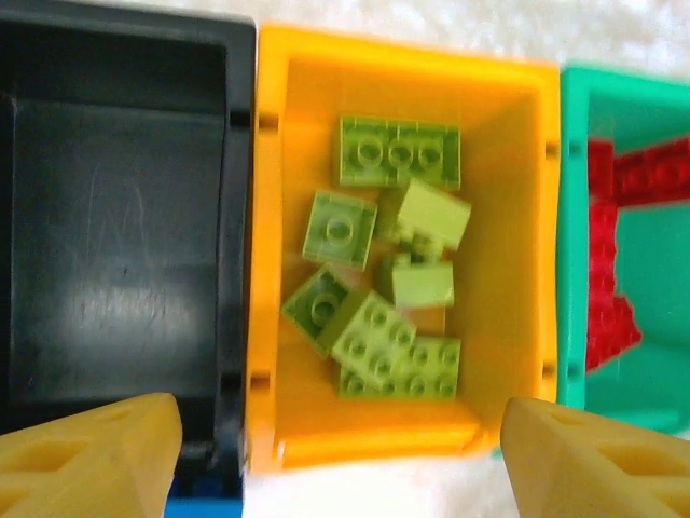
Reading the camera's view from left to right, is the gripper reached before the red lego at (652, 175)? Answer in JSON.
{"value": "yes"}
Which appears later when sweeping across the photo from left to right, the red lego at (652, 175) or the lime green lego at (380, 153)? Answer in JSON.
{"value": "the red lego"}
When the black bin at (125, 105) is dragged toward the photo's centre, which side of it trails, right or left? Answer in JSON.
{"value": "left"}
